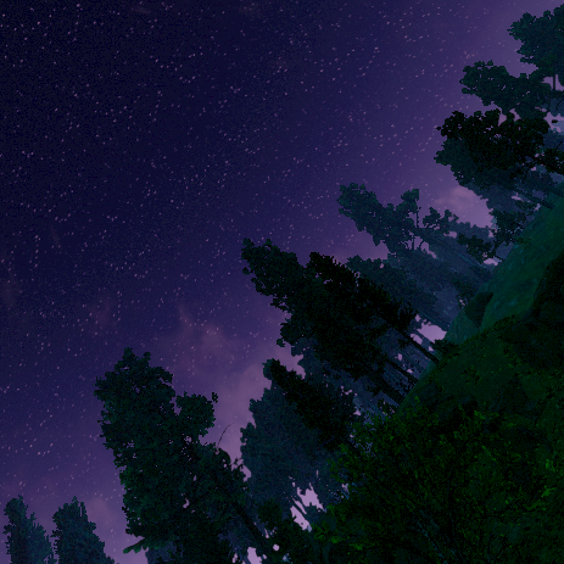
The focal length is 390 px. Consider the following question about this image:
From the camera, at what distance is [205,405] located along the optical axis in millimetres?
75972

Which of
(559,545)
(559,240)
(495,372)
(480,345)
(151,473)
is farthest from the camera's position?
(151,473)

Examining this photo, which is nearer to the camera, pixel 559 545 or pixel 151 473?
pixel 559 545

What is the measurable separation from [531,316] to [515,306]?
127 feet

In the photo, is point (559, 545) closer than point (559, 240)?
Yes

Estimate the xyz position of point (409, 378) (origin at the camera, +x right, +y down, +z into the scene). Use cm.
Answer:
(1825, 1369, 6152)

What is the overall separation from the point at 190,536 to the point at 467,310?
213 feet

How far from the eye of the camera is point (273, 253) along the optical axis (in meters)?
73.3

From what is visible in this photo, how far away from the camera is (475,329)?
80797 millimetres

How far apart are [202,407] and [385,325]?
44.5 m

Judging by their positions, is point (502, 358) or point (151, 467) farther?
point (151, 467)

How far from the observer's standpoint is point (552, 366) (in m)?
27.0

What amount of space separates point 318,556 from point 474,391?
26.3 meters

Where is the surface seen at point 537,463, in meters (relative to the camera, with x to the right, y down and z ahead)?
(14.23, 10.05, 25.05)

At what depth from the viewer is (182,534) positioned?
71642 millimetres

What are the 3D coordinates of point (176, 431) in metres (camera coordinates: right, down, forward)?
(-19.35, 26.32, 70.77)

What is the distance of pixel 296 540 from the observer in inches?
2492

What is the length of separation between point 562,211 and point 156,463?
82000mm

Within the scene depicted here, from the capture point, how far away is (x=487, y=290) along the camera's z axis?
80765mm

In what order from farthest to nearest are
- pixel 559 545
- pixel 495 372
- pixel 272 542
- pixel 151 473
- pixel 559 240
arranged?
1. pixel 151 473
2. pixel 559 240
3. pixel 272 542
4. pixel 495 372
5. pixel 559 545

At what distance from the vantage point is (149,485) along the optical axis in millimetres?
72873

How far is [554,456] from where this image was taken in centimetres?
2428

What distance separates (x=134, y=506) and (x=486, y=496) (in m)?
80.7
